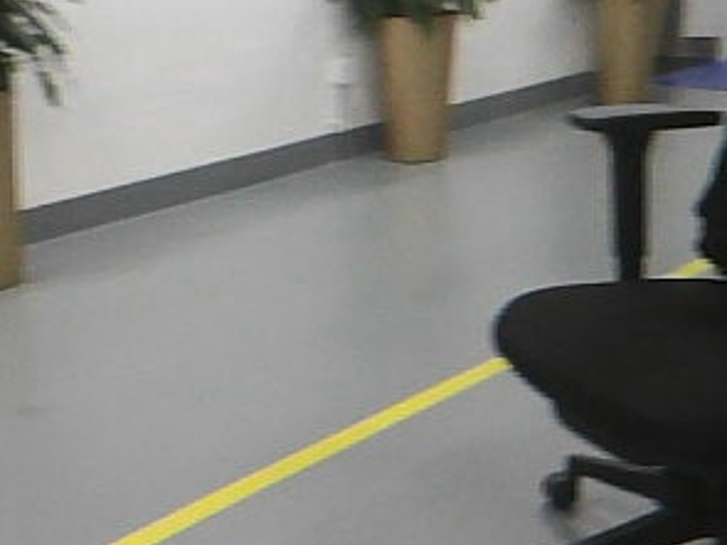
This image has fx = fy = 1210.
> is point (725, 393) nearer to camera compared to point (87, 210)
Yes.
> Can you estimate how far point (560, 494) is from point (725, 393)?
~0.66 m
> Identify whichever of point (560, 494) and point (183, 117) lies farther from the camera.
Point (183, 117) is farther.
> Point (609, 501) or point (245, 289): which one is nearer the camera?
Point (609, 501), it seems.
> Distance of point (156, 482) from the lens?
I'd estimate 2.22 m.
